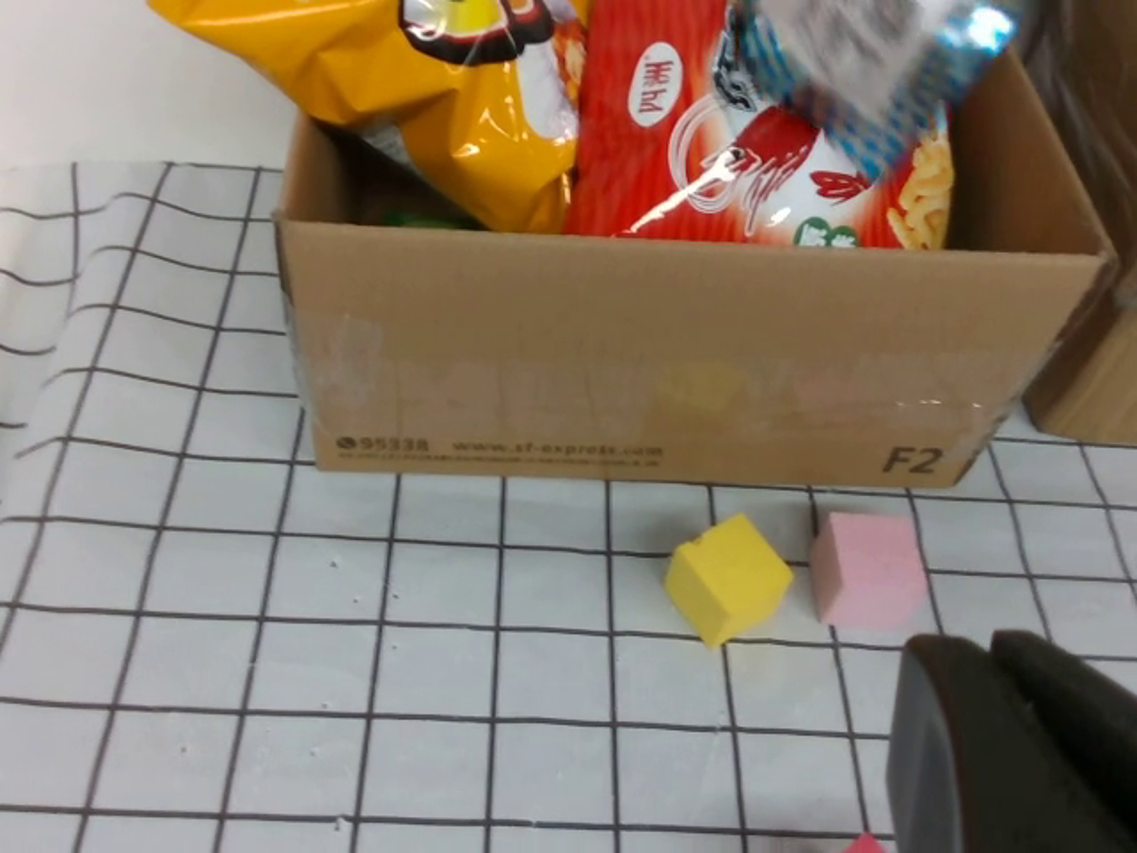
<question>To move the pink cube at (871,581) toward the middle of the image, do I slide it left or right?</question>
<answer>Left.</answer>
<question>If the arm must approach the pink cube at (871,581) from the side without crossing over the packet at (459,87) in the image, should it come from the right or left?</question>
<answer>Right.</answer>
<question>If you cropped rows off the top of the photo one at a time, which of the pink cube at (871,581) or the packet at (459,87) would disappear first?</question>
<answer>The packet.</answer>
